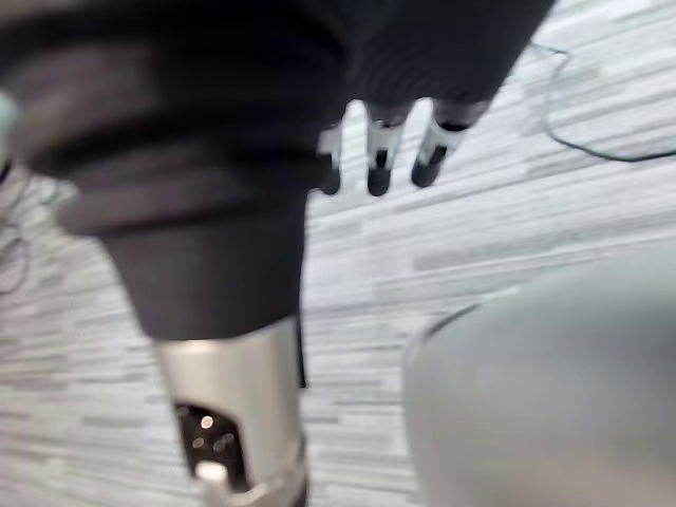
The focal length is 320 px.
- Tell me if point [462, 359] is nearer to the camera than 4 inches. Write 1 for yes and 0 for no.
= 0
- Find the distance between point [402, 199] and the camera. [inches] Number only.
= 24.2
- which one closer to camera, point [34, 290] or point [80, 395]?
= point [80, 395]
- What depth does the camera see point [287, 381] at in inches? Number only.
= 2.6
